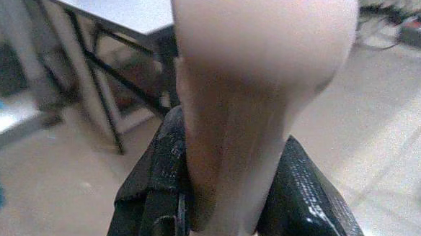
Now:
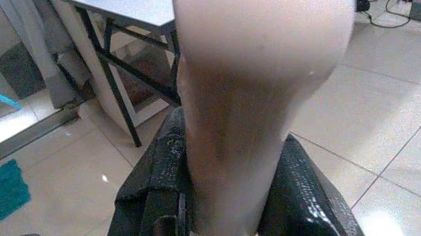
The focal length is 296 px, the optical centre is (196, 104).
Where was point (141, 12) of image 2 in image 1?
[130, 19]
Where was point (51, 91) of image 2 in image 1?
[34, 91]
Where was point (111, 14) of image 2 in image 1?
[99, 19]
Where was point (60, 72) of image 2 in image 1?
[45, 73]
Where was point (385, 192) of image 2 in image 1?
[368, 214]
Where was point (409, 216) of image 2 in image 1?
out of view
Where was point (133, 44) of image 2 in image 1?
[121, 50]
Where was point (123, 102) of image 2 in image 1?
[109, 108]
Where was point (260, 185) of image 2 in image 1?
on the gripper
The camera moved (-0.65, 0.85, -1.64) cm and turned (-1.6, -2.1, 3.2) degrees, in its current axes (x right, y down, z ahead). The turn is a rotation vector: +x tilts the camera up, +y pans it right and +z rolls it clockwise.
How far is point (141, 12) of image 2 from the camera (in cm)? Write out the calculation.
Match in image 1: (130, 19)
Lens distortion: small
Without the rotation = (130, 19) rotated by (1.6, 2.1, -3.2) degrees = (136, 14)
Disparity in x = 136 − 141 = -5 px, too small to triangulate
Estimated depth ≈ 50.6 cm
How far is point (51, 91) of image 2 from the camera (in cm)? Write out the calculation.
Match in image 1: (34, 91)
Lens distortion: small
Without the rotation = (34, 91) rotated by (1.6, 2.1, -3.2) degrees = (47, 92)
Disparity in x = 47 − 51 = -4 px, too small to triangulate
Estimated depth ≈ 123.3 cm
